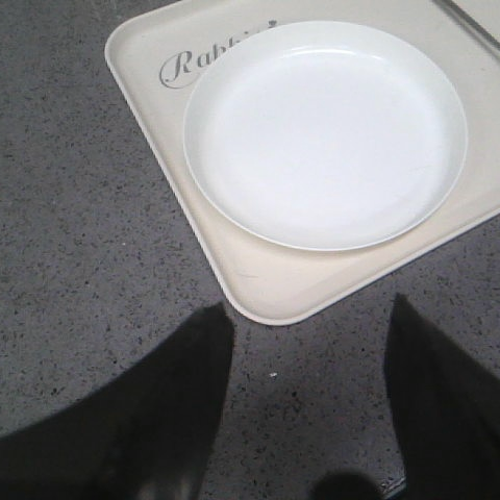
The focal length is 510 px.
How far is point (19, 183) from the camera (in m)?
0.337
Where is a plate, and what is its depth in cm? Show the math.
Position in the image: (325, 132)
Edges: (183, 135), (467, 135)
Apparent size = 467 − 183 = 284 px
Real size ≈ 18.5 cm
Distance from the camera = focal length × real size ÷ apparent size = 510 × 18.5 ÷ 284 = 33.2 cm
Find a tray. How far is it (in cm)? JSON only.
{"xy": [160, 49], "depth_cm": 39.0}
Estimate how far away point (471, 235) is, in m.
0.320
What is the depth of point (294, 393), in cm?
27.7
